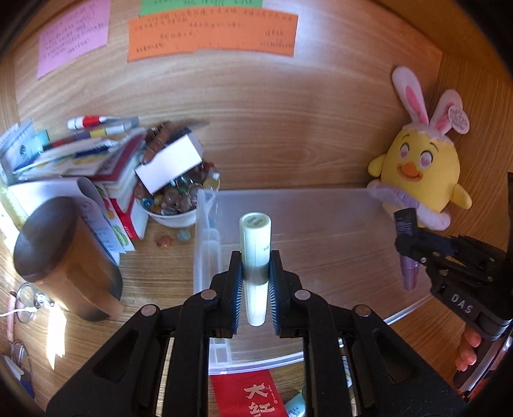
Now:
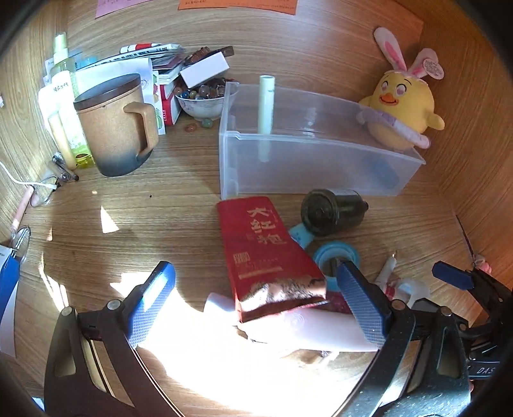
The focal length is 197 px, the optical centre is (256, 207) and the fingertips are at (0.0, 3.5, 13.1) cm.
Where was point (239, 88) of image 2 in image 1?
[217, 196]
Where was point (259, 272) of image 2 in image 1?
out of view
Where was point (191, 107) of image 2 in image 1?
[159, 220]
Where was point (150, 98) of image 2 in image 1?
[103, 220]
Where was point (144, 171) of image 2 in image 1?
[119, 317]
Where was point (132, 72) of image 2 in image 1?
[66, 196]
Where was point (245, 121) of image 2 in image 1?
[229, 237]
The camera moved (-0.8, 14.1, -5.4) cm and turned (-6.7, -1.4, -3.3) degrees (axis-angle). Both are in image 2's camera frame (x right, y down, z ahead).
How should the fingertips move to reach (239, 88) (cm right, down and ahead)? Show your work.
In image 1: (217, 196)
Lens distortion: too large to triangulate
Estimated depth ~ 25.3 cm
Right of the camera ~ -2.5 cm
Down from the camera ~ -17.5 cm
Offset = (right, down, depth) - fingertips = (-2.5, -17.5, 25.3) - (0.0, 3.5, 13.1) = (-2.5, -21.0, 12.2) cm
Would the fingertips close on that exact spot? no
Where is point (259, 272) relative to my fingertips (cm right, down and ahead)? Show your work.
In image 1: out of view, so can't triangulate
Estimated depth ~ 11.3 cm
Right of the camera ~ 0.2 cm
Down from the camera ~ 3.9 cm
Offset = (right, down, depth) - fingertips = (0.2, 3.9, 11.3) - (0.0, 3.5, 13.1) = (0.2, 0.4, -1.8) cm
Would the fingertips close on that exact spot? yes
